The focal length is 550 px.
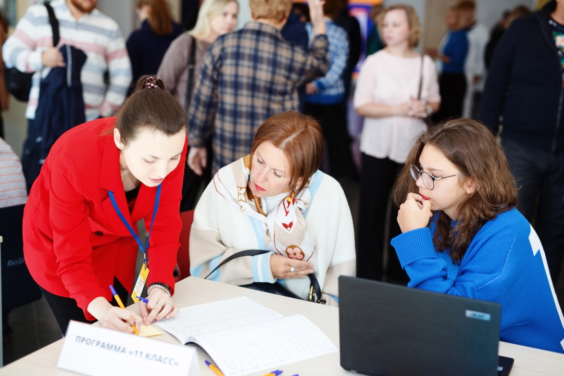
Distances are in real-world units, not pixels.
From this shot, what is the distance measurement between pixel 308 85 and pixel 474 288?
303 cm

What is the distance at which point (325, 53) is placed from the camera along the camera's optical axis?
9.27 feet

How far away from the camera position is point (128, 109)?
1.46 metres

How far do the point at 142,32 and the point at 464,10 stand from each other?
12.8ft

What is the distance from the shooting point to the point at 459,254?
1.64 metres

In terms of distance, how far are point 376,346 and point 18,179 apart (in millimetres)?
1604

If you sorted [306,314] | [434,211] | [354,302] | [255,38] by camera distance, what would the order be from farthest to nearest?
[255,38] → [434,211] → [306,314] → [354,302]

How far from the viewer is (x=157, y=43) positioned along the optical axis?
359 centimetres

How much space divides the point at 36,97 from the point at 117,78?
44 centimetres

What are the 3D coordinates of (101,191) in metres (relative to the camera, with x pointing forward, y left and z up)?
(1.55, 0.50, -0.01)

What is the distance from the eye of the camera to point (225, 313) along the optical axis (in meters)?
1.48

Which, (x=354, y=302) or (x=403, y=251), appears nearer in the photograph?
(x=354, y=302)

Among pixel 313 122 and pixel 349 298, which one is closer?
pixel 349 298

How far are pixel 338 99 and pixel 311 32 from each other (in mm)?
605

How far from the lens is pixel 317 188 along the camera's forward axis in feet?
6.35

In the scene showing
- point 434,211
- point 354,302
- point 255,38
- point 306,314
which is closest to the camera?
point 354,302

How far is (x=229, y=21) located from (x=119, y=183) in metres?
1.81

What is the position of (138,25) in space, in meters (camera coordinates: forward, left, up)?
(6.51, 1.69, 1.91)

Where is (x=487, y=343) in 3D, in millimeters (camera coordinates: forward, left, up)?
(1046, -388, -294)

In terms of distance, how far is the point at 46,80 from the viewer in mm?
2842

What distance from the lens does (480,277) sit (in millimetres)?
1467

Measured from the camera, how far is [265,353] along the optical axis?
128 centimetres

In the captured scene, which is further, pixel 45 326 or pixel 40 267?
pixel 45 326
